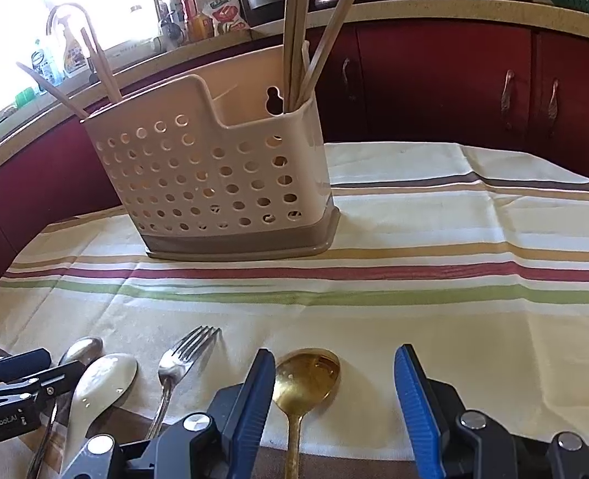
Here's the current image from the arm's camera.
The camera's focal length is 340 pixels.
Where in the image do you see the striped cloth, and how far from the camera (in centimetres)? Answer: column 508, row 292, 17.6 cm
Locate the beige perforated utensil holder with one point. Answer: column 211, row 172
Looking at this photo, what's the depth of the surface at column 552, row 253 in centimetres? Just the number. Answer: 19.3
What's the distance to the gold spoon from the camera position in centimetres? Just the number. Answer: 17.0
